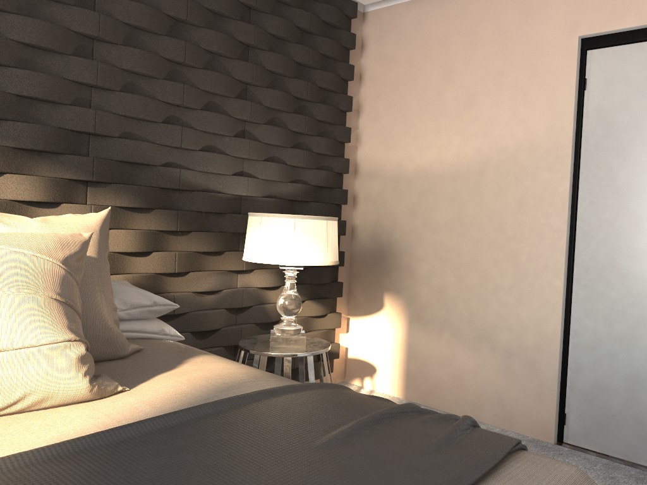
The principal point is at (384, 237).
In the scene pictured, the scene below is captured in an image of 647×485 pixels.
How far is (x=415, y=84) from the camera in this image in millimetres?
3457

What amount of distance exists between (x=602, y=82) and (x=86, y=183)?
2459mm

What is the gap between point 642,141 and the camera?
8.78 feet

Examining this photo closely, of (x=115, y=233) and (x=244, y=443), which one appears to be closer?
(x=244, y=443)

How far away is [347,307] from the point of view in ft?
12.4

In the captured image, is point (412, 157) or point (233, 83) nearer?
point (233, 83)

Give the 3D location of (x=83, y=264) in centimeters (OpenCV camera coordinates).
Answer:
(-84, 8, 155)

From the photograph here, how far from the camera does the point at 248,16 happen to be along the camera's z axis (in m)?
2.94

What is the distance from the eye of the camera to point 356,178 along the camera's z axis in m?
3.75

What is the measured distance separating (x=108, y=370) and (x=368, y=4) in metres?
2.95

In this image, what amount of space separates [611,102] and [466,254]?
1103 millimetres

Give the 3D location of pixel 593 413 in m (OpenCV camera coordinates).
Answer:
(1.05, 0.89, 2.80)

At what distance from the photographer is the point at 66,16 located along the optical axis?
2224 millimetres

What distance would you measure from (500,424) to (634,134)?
1.67 metres

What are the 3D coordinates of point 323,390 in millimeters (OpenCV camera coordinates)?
(-166, 417, 1510)

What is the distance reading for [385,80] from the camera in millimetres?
3610

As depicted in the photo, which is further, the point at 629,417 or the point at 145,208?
the point at 629,417

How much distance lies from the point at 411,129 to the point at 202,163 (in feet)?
4.36

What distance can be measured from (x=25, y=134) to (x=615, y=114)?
8.53 ft

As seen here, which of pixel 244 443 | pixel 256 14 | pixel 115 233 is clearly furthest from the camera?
pixel 256 14

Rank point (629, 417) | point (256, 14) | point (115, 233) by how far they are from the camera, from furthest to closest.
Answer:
point (256, 14) > point (629, 417) > point (115, 233)

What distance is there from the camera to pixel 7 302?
1220mm

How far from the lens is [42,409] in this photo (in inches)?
49.6
